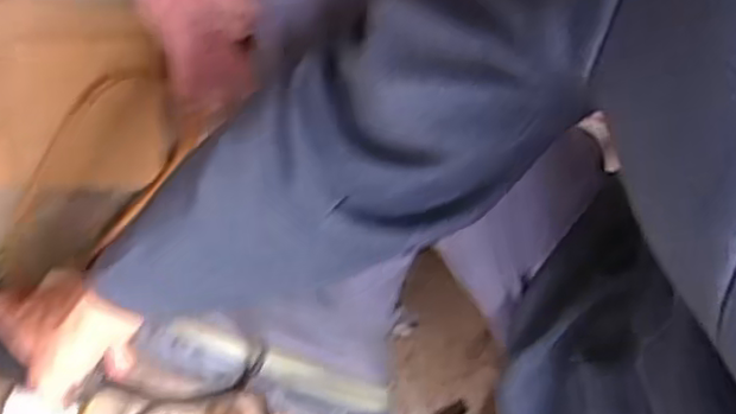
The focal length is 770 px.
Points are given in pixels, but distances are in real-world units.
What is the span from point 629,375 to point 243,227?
20.6 cm

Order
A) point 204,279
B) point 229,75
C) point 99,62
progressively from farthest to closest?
point 99,62 > point 229,75 > point 204,279

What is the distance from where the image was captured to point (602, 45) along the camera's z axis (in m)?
0.214

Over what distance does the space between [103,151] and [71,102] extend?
6.0 cm

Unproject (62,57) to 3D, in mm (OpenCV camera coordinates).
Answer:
(-291, -141, 714)

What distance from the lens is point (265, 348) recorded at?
24.13 inches

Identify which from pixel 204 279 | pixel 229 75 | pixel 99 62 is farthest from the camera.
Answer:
pixel 99 62

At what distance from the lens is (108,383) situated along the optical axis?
0.623 metres

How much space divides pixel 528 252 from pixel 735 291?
0.236 m

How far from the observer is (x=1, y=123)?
70.7 cm

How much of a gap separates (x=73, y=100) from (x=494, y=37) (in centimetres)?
55.7

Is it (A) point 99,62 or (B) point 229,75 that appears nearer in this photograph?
(B) point 229,75

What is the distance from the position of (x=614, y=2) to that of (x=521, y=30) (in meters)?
0.041

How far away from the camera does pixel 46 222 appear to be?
0.694m

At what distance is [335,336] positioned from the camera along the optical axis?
624mm

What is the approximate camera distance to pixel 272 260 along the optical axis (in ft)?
1.347

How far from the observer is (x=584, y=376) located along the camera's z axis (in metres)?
0.399

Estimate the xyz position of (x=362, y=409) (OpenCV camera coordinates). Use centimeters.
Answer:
(-0.6, 16.2, 61.1)

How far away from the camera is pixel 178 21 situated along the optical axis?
55.0cm

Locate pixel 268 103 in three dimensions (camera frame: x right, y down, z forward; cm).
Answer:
(-5.2, -5.2, 39.0)

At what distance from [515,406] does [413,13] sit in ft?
0.781

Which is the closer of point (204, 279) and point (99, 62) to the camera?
point (204, 279)
